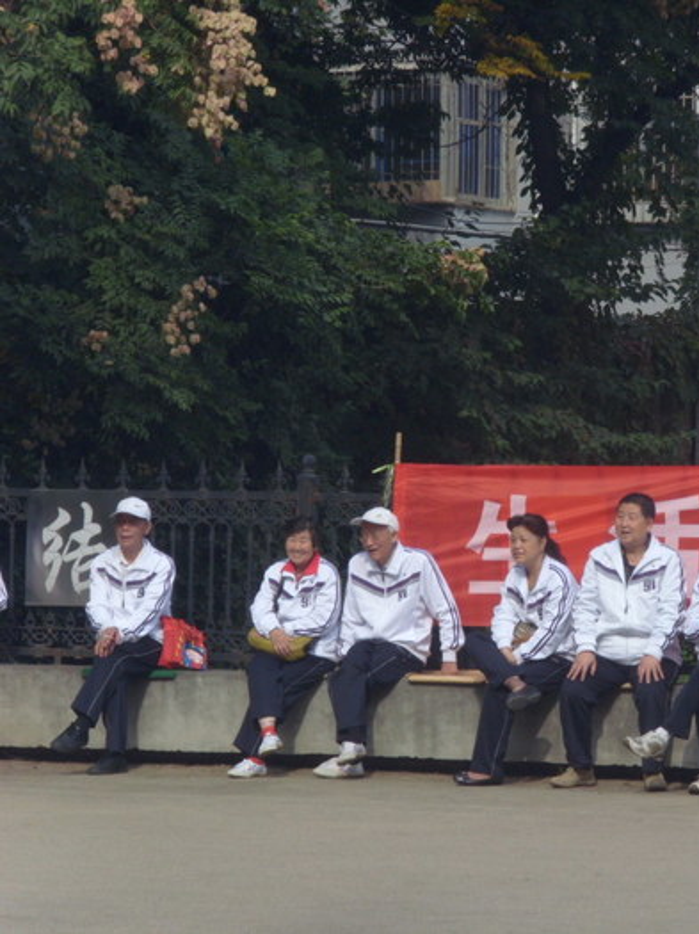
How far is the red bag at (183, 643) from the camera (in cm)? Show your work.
Edges: (180, 618), (180, 669)
True size: about 25.2 cm
Apparent size = 669 - 618 = 51 px
Focal length: about 5170 px
Distance from the camera = focal length * true size / apparent size = 5170 * 25.2 / 51 = 2554.6 cm
